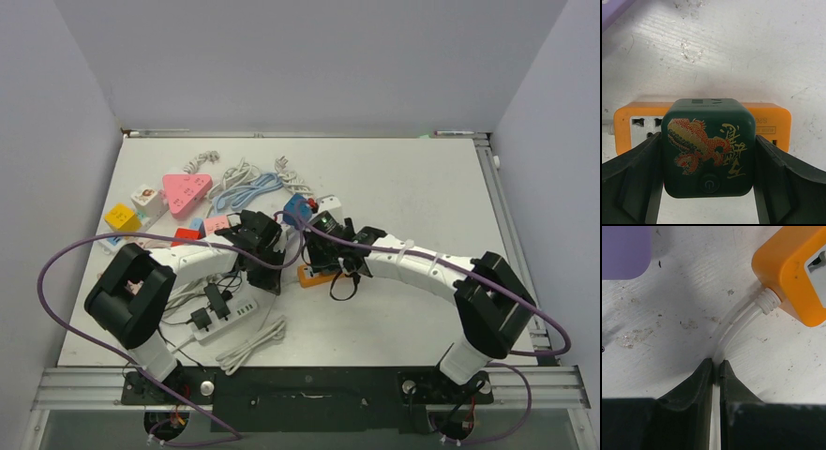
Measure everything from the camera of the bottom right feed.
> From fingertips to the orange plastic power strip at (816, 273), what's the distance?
It measures 88 mm.
